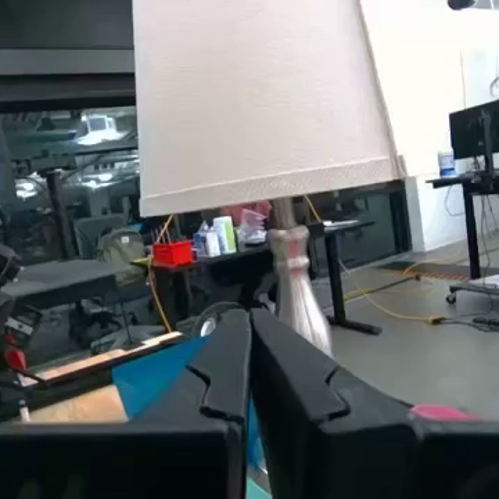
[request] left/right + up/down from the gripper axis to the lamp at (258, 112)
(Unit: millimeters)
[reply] right: 21 / up: 36
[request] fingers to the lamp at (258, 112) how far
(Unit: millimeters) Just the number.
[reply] 218
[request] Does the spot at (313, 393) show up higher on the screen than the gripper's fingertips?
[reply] no
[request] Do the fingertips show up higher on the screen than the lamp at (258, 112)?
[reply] no
